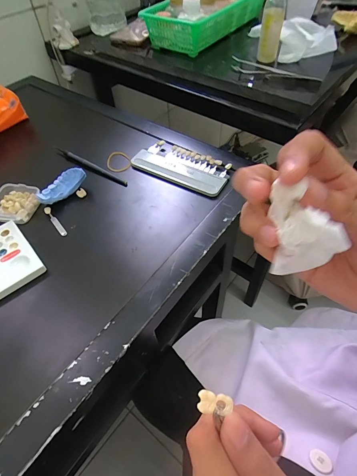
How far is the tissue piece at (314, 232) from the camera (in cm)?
14.4
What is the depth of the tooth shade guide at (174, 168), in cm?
43.6
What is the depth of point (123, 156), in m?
0.462
